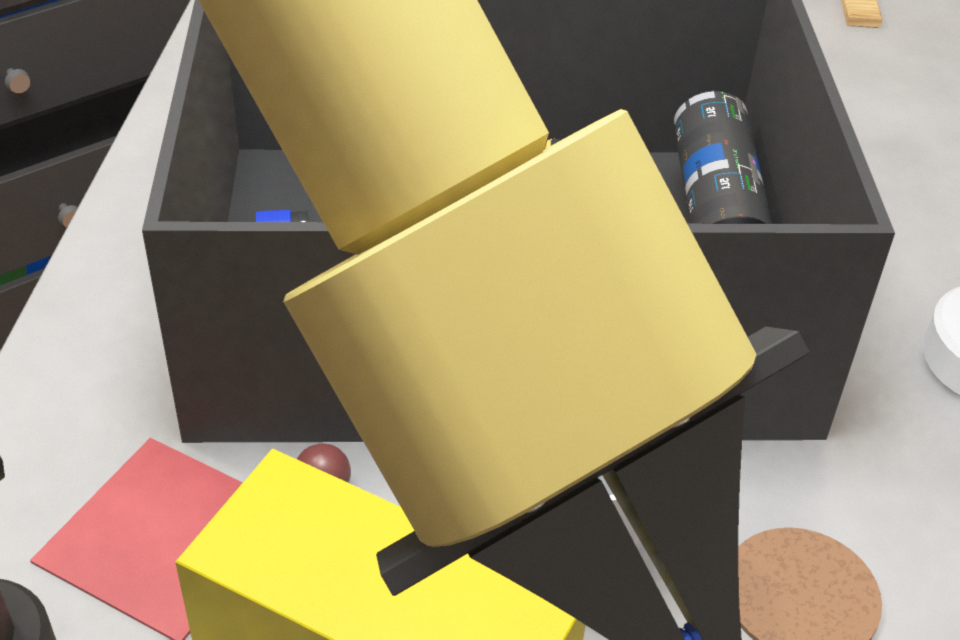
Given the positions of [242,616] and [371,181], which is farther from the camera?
[242,616]

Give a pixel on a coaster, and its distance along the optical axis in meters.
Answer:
(805, 588), 0.742 meters

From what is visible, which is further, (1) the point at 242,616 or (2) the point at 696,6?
(2) the point at 696,6

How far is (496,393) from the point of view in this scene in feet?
0.835

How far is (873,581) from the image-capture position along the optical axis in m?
0.746

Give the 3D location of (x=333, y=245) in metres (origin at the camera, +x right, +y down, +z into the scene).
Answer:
(-0.078, -0.040, 0.701)

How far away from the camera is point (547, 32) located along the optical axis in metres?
0.952

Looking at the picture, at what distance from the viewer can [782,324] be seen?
0.754m

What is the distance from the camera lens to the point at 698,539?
0.282m

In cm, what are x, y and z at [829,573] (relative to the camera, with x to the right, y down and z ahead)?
(19.8, 14.4, 74.9)

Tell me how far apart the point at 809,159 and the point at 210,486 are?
424 mm

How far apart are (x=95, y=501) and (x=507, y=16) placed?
1.442 feet

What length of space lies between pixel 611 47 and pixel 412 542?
2.401 feet

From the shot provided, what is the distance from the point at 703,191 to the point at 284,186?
313mm

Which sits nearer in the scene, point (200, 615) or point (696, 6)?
point (200, 615)

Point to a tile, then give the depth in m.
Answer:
(139,535), 0.753 m

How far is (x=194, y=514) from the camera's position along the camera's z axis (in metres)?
0.765

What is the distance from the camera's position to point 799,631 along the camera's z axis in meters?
0.721

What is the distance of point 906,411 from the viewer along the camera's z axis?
84.7 centimetres
